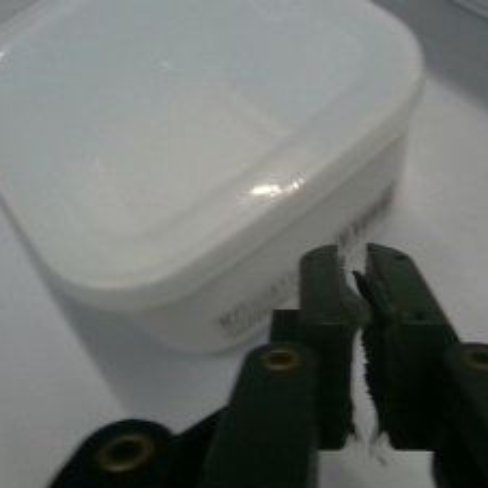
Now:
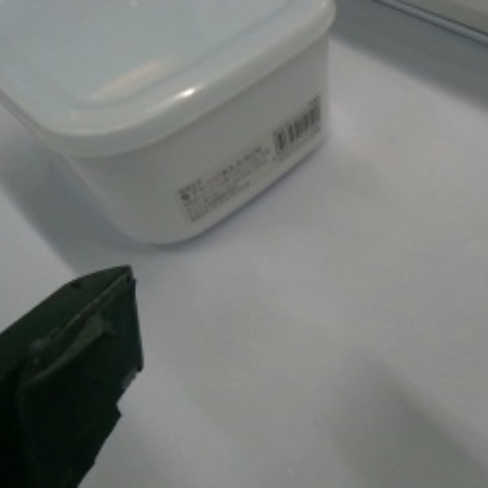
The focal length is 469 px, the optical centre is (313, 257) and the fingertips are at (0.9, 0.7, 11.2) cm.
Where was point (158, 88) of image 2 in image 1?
[202, 212]
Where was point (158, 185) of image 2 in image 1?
[195, 317]
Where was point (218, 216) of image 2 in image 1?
[262, 324]
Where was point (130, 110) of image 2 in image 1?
[165, 251]
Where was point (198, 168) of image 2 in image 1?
[243, 293]
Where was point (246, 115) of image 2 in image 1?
[303, 229]
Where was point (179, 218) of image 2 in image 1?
[219, 337]
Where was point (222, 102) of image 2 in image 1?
[276, 231]
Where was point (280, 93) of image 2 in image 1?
[347, 196]
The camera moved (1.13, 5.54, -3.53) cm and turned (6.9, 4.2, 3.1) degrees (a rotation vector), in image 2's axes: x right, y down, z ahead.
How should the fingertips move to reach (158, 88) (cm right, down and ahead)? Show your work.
Match in image 1: (202, 212)
Lens distortion: small
Corrected for the turn = (202, 212) rotated by (-6.9, -4.2, -3.1) degrees = (165, 275)
Disparity in y = 275 - 88 = 187 px
Pixels from centre = 275 - 257 = 18 px
Depth = (focal length · move down - pixels from centre · move ahead) / disparity = (469 · 5.54 - 18 · (-3.53)) / 187 = (2598.26 - (-63.54)) / 187 = 2661.8 / 187 = 14.2 cm
Right of the camera = (x - centre x) · depth / focal length = (158 - 313) · 14.2 / 469 = -4.7 cm
Down from the camera = (y - centre y) · depth / focal length = (88 - 257) · 14.2 / 469 = -5.1 cm
Offset = (right, down, depth) - fingertips = (-4.7, -5.1, 14.2) - (0.9, 0.7, 11.2) = (-5.6, -5.8, 3.0) cm
Between the fingers? no
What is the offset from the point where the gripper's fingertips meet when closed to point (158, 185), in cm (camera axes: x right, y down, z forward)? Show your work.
Match in image 1: (195, 317)
Lens distortion: small
Corrected for the turn = (195, 317) rotated by (-6.9, -4.2, -3.1) degrees = (159, 385)
Disparity in y = 385 - 185 = 200 px
Pixels from centre = 385 - 257 = 128 px
Depth = (focal length · move down - pixels from centre · move ahead) / disparity = (469 · 5.54 - 128 · (-3.53)) / 200 = (2598.26 - (-451.84)) / 200 = 3050.1 / 200 = 15.3 cm
Right of the camera = (x - centre x) · depth / focal length = (158 - 313) · 15.3 / 469 = -5.1 cm
Down from the camera = (y - centre y) · depth / focal length = (185 - 257) · 15.3 / 469 = -2.3 cm
Offset = (right, down, depth) - fingertips = (-5.1, -2.3, 15.3) - (0.9, 0.7, 11.2) = (-6.0, -3.0, 4.1) cm
Between the fingers? no
